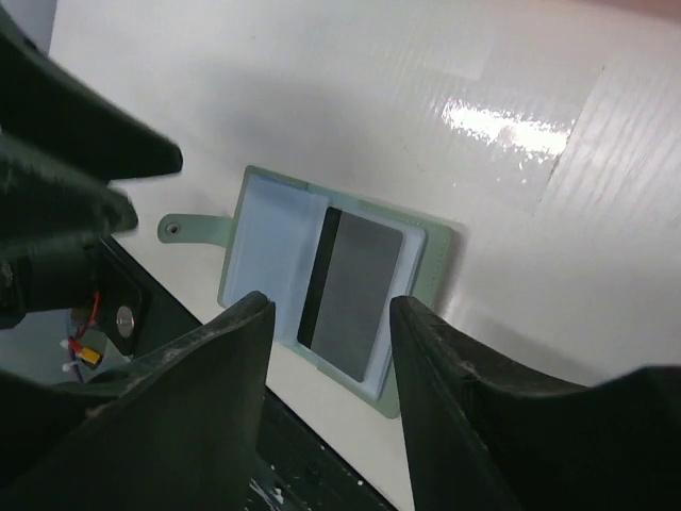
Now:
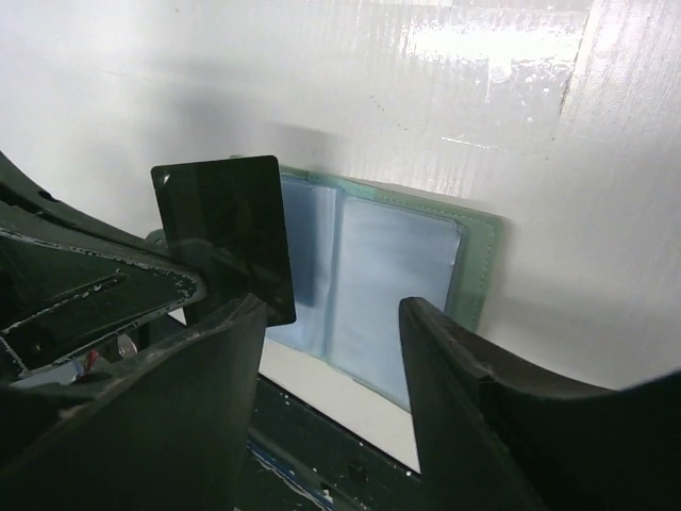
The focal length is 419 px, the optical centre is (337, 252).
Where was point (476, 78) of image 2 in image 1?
[487, 140]
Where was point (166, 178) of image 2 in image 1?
moved
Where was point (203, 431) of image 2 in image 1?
on the gripper
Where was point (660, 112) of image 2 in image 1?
[624, 194]
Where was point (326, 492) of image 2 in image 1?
[278, 491]
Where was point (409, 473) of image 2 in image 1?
[360, 482]
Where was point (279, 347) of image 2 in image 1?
hidden
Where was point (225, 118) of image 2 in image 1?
[271, 132]
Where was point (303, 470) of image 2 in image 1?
[262, 465]
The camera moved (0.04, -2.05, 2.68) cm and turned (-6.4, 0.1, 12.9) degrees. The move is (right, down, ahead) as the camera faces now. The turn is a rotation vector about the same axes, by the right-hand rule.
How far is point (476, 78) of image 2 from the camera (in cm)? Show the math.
Match in image 1: (487, 140)
Lens distortion: small
Without the rotation = (487, 140) rotated by (6.4, -0.1, -12.9) degrees = (457, 56)
Disparity in y = 56 − 78 = -22 px
Pixels from centre = 56 − 252 = -196 px
Depth = (focal length × move down − pixels from centre × move ahead) / disparity = (419 × (-2.05) − (-196) × 2.68) / (-22) = (-858.95 − (-525.28)) / (-22) = -333.67 / (-22) = 15.2 cm
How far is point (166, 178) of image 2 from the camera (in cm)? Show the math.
Match in image 1: it moved, so can't triangulate
Depth ≈ 17.5 cm
